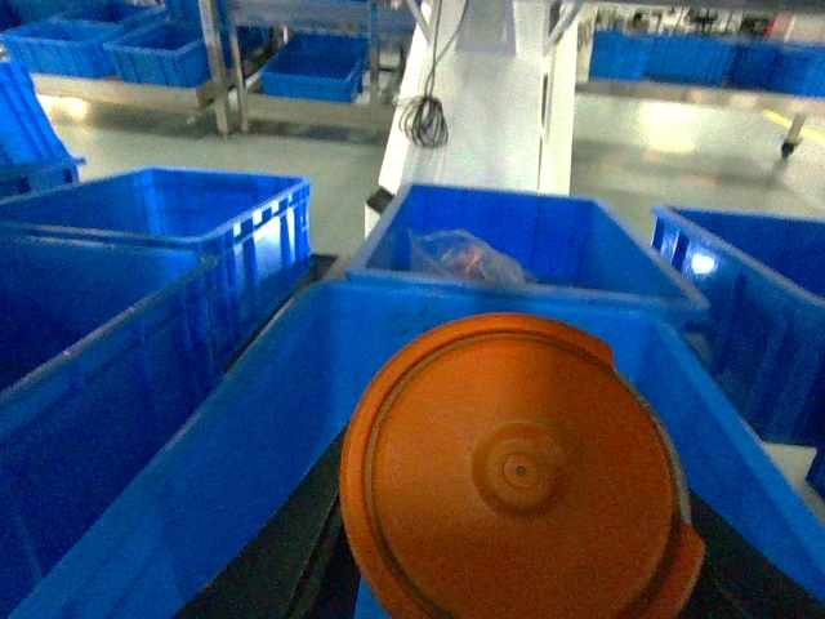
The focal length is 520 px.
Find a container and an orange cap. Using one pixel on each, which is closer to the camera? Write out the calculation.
Container: pixel (585, 261), depth ≈ 88.6 cm
Orange cap: pixel (511, 480), depth ≈ 6.4 cm
Compare the depths: 6.4 < 88.6
Answer: orange cap
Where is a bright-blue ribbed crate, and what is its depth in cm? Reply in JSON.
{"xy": [150, 557], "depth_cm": 23.8}
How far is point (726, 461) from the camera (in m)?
0.31
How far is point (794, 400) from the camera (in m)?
0.54
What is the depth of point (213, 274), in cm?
52.1
